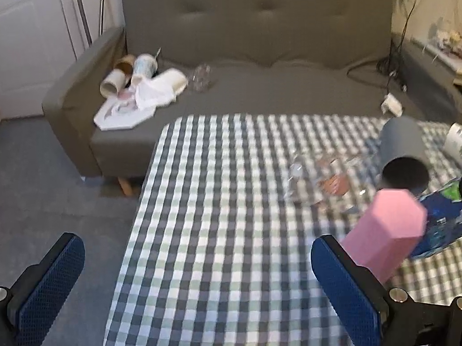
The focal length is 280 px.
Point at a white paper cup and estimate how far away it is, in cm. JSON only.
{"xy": [116, 80], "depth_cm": 94.6}
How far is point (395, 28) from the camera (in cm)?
92.2
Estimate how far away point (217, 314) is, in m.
0.216
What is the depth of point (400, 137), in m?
0.276
